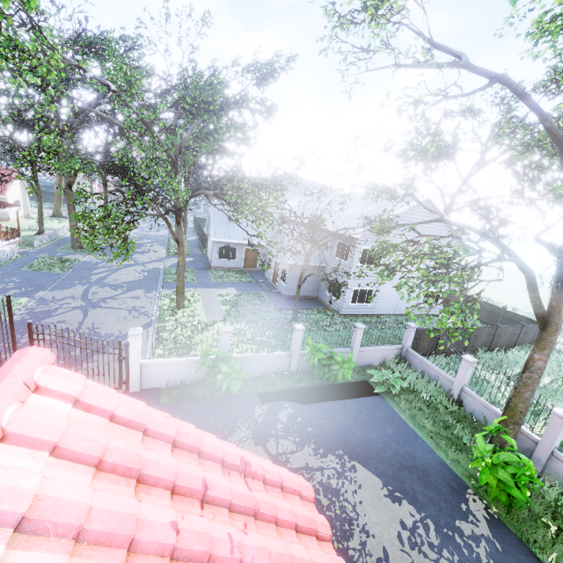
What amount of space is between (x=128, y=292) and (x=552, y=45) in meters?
23.1

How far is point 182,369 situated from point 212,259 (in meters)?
18.1

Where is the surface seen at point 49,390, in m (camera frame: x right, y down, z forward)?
(-2.19, 1.03, 2.66)

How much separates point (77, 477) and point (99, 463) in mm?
197

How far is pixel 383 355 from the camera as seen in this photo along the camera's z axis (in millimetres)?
15109

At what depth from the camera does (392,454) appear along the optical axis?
977cm

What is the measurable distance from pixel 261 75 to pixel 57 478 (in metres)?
19.6

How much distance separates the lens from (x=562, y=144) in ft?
25.9

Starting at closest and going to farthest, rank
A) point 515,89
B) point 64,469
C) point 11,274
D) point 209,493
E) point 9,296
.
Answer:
point 64,469 → point 209,493 → point 515,89 → point 9,296 → point 11,274

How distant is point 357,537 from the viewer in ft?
23.3

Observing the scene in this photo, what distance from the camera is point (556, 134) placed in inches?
309

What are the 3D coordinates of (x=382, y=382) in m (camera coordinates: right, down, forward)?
(4.85, 4.85, 13.55)

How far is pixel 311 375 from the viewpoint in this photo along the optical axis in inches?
529

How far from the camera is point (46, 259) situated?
24.2 m

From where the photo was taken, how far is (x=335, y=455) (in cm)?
940

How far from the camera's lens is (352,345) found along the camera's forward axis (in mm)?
14148

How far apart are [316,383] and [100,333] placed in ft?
36.6

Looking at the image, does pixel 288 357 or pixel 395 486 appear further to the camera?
pixel 288 357

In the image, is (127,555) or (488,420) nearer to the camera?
(127,555)

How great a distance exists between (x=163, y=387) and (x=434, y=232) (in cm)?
2070

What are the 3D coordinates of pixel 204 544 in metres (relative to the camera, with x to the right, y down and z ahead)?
(-0.68, 2.33, 2.49)

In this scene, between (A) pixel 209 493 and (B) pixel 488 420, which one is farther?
(B) pixel 488 420

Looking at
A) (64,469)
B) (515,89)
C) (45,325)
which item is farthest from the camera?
(45,325)
